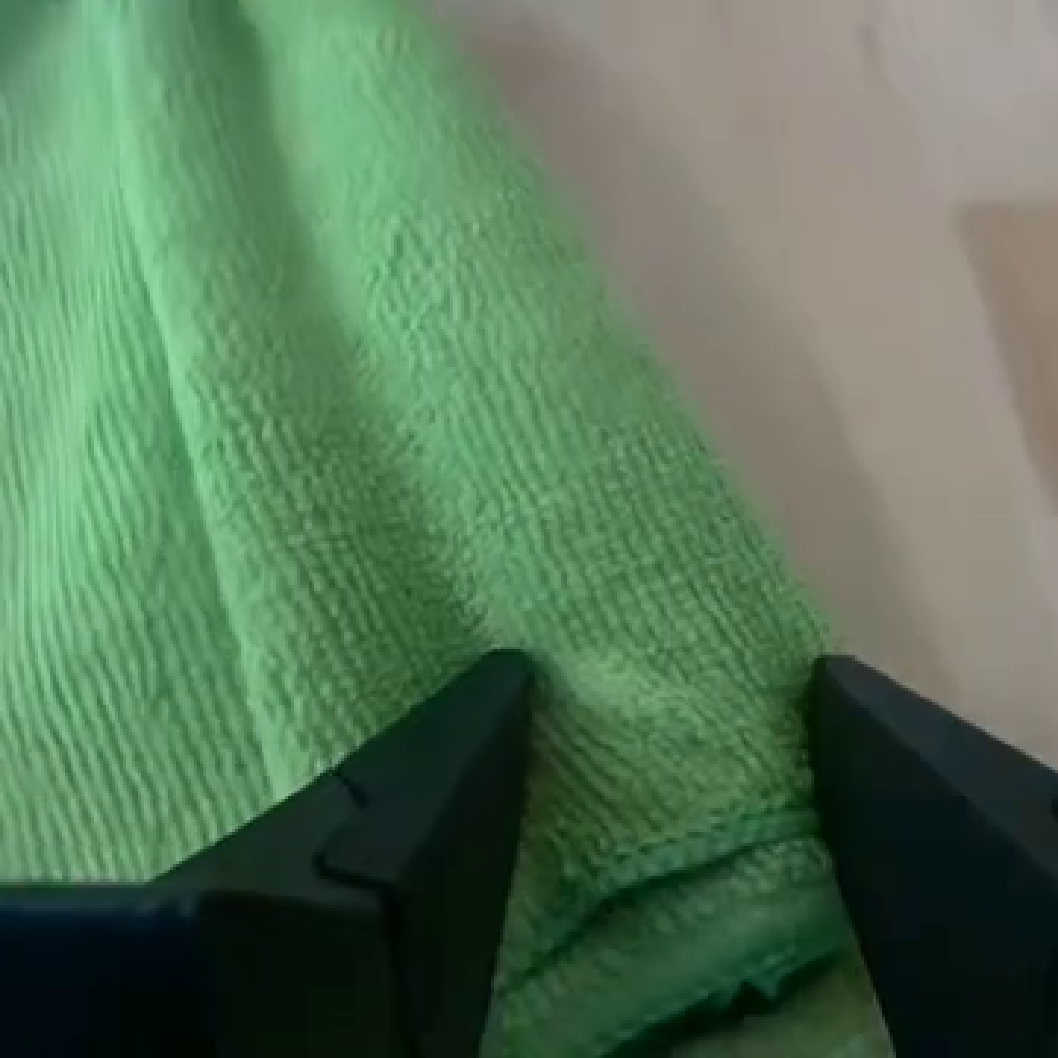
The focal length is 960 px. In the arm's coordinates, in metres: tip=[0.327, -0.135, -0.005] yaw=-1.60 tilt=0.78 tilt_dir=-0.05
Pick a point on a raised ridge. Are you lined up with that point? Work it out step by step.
Raised ridge: at (650, 771)
Where the gripper would land if it went straight down: (686, 703)
Offset right in the image: about -0.005 m
Offset up in the image: about -0.009 m
Image right, in the arm's axes = (cos(yaw), sin(yaw)) = (cos(-1.60), sin(-1.60)) = (-0.029, -1.000)
Image up, in the arm's axes = (-sin(yaw), cos(yaw)) = (1.000, -0.029)
Move = offset right * image right + offset up * image up = -0.005 * (-0.029, -1.000) + (-0.009) * (1.000, -0.029) = (-0.009, 0.005) m
Goal = tip + move = (0.327, -0.135) + (-0.009, 0.005) = (0.318, -0.130) m
Length of the move = sqrt((-0.009)^2 + 0.005^2) = 0.010 m
Lined up (within 0.02 m)? 0.010 < 0.02, so yes
